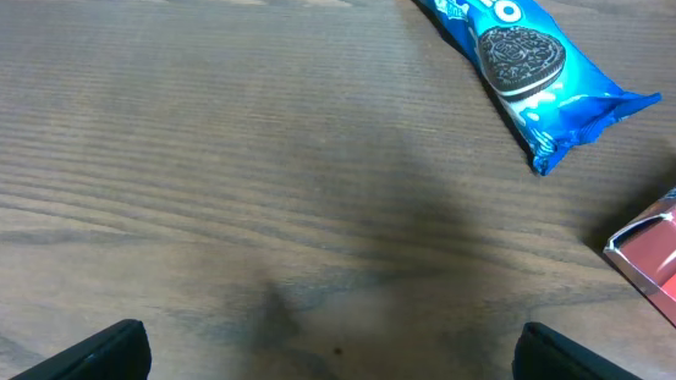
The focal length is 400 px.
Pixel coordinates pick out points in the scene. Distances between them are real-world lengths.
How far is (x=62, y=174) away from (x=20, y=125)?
54 millimetres

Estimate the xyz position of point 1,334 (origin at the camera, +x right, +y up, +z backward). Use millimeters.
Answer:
(-155, -66, -175)

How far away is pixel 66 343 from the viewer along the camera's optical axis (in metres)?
0.172

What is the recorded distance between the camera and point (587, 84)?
184 millimetres

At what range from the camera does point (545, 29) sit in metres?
0.194

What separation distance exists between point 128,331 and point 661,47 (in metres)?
0.309

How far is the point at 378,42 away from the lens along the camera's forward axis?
25.5cm

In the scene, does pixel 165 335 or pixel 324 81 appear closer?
pixel 165 335

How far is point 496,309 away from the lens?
172mm

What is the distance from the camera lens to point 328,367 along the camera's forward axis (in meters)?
0.163

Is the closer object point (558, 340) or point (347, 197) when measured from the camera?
point (558, 340)

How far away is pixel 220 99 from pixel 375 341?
0.536ft

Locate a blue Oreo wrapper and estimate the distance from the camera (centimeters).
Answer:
(521,60), 19.4 centimeters

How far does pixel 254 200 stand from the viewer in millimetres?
203

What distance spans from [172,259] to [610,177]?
0.221 metres

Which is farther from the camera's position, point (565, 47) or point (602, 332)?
point (565, 47)

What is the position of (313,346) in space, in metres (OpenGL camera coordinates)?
(-0.011, -0.067, -0.168)

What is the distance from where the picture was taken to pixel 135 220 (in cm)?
20.1
